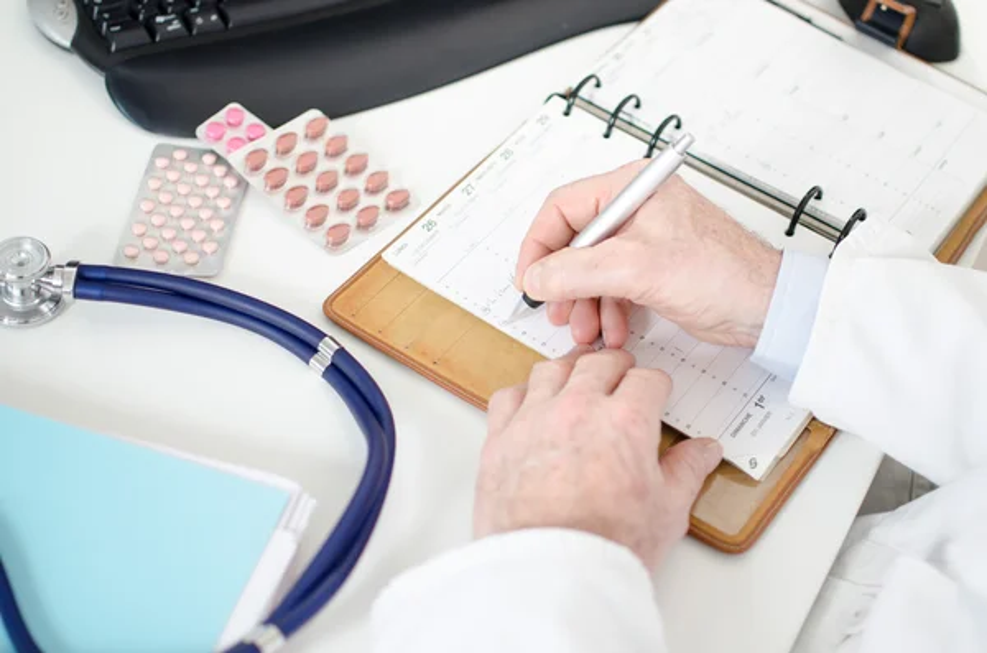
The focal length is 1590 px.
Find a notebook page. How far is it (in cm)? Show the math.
Position in the image: (492, 249)
Edge pixels: (463, 183), (798, 430)
Span in pixels = √((798 - 463)² + (430 - 183)²) = 416 px
Physical span ≈ 20.2 cm
Distance = focal length × physical span / span in pixels = 1590 × 20.2 / 416 = 77.2 cm
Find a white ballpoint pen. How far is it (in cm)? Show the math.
Position in the image: (624, 206)
Edge pixels: (507, 321), (693, 137)
Span in pixels = √((693 - 507)² + (321 - 137)²) = 262 px
Physical span ≈ 12.1 cm
Distance = focal length × physical span / span in pixels = 1590 × 12.1 / 262 = 73.4 cm
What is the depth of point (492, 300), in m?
0.76
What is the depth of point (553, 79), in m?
0.87
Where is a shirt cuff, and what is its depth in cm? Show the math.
Position in the image: (792, 313)
Edge pixels: (775, 374), (808, 254)
Span in pixels = √((808 - 775)² + (374 - 254)²) = 124 px
Physical span ≈ 5.8 cm
Distance = focal length × physical span / span in pixels = 1590 × 5.8 / 124 = 74.4 cm
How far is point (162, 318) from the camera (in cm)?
75.3
